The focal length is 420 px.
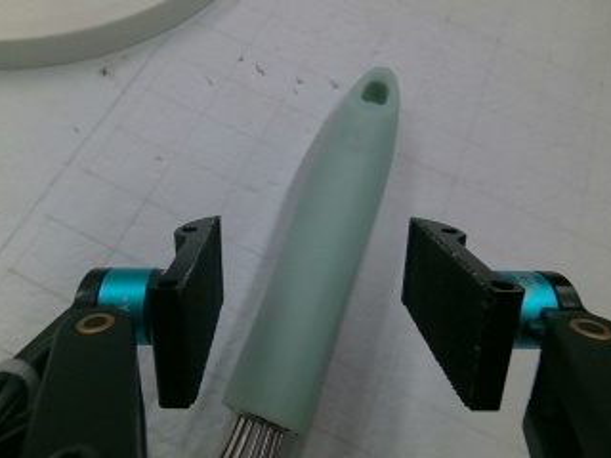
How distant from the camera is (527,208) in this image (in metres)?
0.16

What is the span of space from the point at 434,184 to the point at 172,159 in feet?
0.32

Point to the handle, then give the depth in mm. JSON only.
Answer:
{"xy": [329, 258], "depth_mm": 117}

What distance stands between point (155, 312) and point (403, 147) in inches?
4.80

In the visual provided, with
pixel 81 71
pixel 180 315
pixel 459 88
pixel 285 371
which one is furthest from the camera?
pixel 459 88

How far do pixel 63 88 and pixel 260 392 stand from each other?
13.1cm

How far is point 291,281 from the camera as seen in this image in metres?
0.11

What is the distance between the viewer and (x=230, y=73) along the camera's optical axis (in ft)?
0.54

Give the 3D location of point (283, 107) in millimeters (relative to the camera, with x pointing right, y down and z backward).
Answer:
(-9, -47, -161)

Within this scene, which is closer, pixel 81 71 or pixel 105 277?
pixel 105 277

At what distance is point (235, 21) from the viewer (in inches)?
6.83

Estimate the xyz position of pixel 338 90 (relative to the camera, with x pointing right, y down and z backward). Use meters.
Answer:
(0.013, -0.056, -0.168)

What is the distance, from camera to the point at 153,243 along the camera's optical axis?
0.13m

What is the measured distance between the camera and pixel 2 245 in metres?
0.12

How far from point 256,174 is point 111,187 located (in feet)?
0.17

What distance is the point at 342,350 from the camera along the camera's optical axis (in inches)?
5.13

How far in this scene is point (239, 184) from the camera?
0.15 m

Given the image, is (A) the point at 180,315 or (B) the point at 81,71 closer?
(A) the point at 180,315
